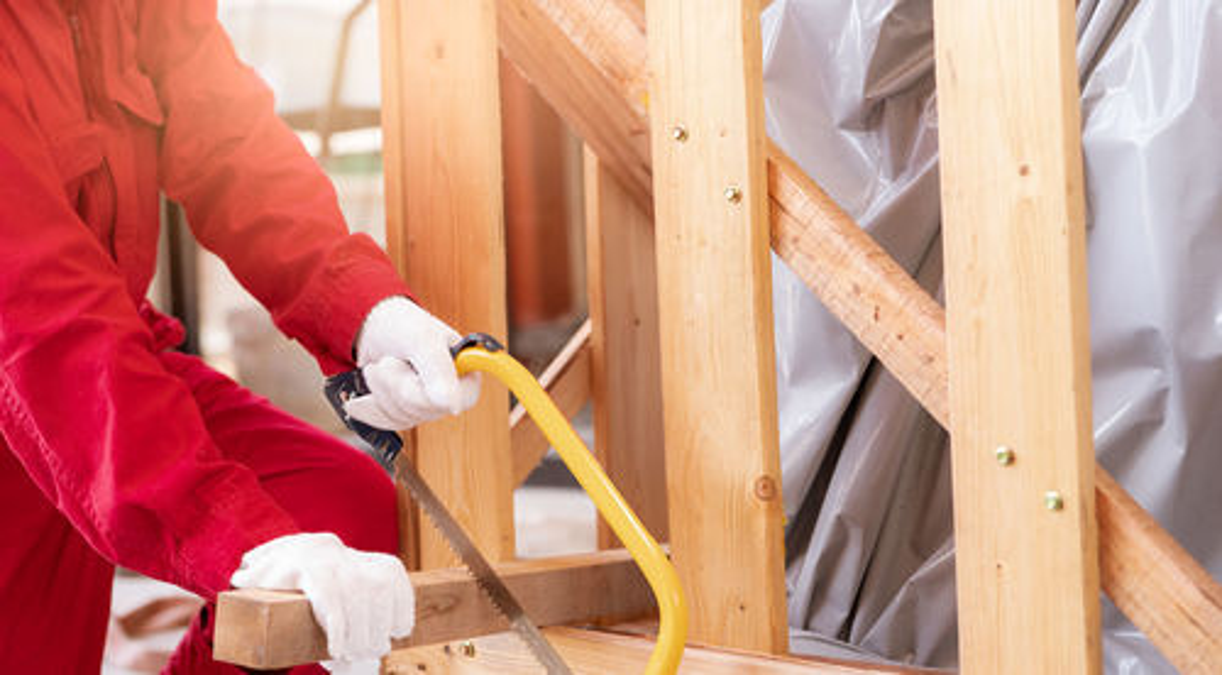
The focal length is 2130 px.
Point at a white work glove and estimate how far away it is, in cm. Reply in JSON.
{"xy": [409, 368], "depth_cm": 185.7}
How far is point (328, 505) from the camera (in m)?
2.080
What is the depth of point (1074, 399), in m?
1.658
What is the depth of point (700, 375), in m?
1.885
